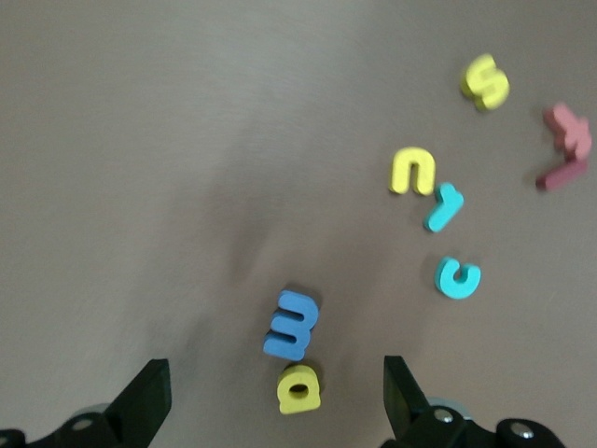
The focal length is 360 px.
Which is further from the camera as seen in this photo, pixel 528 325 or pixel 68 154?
pixel 528 325

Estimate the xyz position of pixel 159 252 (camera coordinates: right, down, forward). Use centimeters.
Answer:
(-7.6, 1.3, 19.5)

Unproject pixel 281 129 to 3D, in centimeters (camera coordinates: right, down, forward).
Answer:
(-1.1, -5.3, 19.3)

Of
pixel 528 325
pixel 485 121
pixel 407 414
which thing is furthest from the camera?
pixel 528 325

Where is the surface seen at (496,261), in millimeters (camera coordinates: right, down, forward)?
(118, 20, 217)

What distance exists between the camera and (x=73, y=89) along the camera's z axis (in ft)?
0.590

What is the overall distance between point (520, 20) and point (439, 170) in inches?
3.69

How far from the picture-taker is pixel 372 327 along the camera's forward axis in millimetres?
214

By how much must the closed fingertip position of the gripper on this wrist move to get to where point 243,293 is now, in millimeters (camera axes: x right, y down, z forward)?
(-22, -26, 38)

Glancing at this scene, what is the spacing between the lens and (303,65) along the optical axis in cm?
19.0

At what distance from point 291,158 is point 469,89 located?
105 mm

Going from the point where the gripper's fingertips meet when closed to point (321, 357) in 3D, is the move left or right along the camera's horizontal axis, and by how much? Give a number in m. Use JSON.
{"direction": "right", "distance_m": 0.022}

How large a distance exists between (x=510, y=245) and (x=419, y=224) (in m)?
0.060

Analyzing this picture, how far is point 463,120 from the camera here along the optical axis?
8.01 inches

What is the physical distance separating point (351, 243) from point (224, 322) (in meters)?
0.084

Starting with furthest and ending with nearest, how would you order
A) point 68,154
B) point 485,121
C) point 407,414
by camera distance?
1. point 485,121
2. point 68,154
3. point 407,414

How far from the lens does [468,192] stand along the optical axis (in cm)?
20.9

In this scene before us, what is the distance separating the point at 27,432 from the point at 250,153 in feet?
0.648

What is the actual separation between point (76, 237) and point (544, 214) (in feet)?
0.877

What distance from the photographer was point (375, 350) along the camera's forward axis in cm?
21.6

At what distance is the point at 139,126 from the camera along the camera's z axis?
185mm

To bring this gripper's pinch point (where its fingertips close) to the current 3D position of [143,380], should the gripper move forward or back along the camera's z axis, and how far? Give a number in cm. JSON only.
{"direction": "back", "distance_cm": 3.4}

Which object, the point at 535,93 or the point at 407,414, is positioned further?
the point at 535,93

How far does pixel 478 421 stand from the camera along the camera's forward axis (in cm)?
23.1

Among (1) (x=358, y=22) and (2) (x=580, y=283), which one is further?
(2) (x=580, y=283)

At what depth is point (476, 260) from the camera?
0.707 ft

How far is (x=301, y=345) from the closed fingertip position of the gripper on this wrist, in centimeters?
4.1
